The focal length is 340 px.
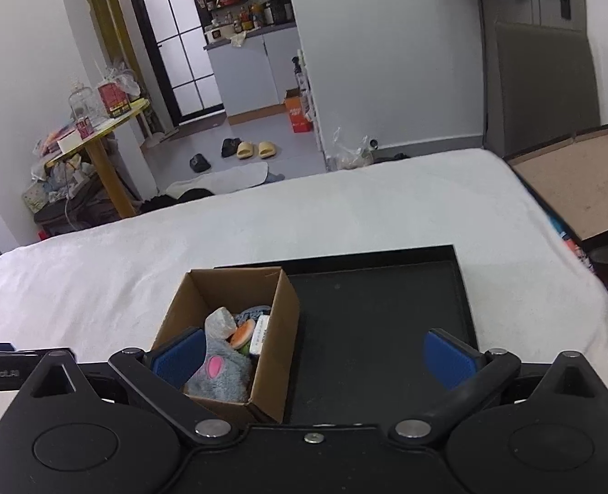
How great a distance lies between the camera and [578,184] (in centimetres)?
55.0

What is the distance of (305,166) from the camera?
186.5 centimetres

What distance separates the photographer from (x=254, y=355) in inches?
14.66

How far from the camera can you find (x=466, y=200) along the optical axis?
60.5 cm

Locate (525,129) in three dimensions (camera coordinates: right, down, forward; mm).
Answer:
(568, -304, 702)

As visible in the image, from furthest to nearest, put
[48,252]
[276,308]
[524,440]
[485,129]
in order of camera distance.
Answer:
[485,129] → [48,252] → [276,308] → [524,440]

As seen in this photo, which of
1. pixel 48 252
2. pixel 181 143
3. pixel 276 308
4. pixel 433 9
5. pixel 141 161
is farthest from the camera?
pixel 181 143

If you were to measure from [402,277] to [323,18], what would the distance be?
4.470 ft

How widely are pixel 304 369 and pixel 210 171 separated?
186.6 cm

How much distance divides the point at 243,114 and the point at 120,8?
5.735 feet

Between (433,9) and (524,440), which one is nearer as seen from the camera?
(524,440)

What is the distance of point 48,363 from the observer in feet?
0.226

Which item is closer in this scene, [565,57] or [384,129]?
[565,57]

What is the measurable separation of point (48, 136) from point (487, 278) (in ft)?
4.720

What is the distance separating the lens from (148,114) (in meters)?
2.848

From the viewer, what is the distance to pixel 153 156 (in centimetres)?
267.6

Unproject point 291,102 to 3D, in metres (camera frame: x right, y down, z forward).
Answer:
(-0.085, -0.956, 2.118)

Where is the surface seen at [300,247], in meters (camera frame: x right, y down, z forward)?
(-0.006, 0.001, 0.629)

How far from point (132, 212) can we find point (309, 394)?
1.257 m

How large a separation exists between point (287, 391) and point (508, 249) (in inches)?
15.79

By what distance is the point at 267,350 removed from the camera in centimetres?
35.4

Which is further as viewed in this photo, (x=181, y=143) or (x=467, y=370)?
(x=181, y=143)

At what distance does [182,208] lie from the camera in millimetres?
855
